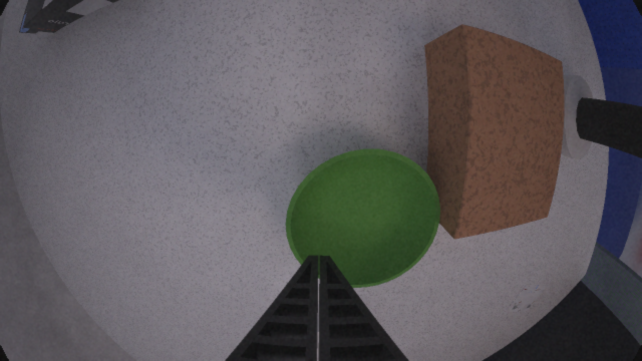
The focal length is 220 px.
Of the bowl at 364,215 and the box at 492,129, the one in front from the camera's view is the box.
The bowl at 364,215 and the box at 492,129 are 3.9 inches apart.
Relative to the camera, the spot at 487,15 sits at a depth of 4.2 inches.
